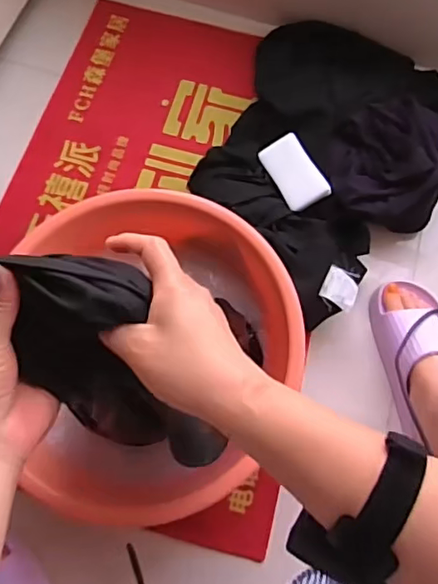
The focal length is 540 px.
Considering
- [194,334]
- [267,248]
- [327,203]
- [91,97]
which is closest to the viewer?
[194,334]

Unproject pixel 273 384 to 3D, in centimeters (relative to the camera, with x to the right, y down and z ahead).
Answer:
(3.3, 5.4, 33.9)

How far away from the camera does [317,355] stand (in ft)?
2.593

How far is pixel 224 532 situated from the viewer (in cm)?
71.1

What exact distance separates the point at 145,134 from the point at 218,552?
0.603m

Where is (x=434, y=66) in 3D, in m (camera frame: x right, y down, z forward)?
(0.402, -0.421, 0.946)

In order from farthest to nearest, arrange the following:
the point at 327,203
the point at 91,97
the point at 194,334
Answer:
1. the point at 91,97
2. the point at 327,203
3. the point at 194,334

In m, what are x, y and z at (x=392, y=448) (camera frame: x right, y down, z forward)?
(0.097, 0.085, 0.313)

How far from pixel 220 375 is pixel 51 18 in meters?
0.835

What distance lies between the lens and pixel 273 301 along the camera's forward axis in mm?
673

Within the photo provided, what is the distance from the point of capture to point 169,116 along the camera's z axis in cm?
87.6

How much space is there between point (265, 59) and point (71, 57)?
33.7cm

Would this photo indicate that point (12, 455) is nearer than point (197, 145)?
Yes

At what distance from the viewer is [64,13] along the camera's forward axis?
36.20 inches

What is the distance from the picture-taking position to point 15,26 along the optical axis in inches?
34.54

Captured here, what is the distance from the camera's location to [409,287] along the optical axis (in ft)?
2.560

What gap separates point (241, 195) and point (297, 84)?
0.209 m

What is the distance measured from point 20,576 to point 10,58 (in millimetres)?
740

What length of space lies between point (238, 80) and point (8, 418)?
28.66 inches

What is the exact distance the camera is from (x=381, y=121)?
30.58 inches

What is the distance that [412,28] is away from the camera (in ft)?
2.999

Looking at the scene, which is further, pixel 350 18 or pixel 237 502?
pixel 350 18

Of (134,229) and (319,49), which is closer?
(134,229)
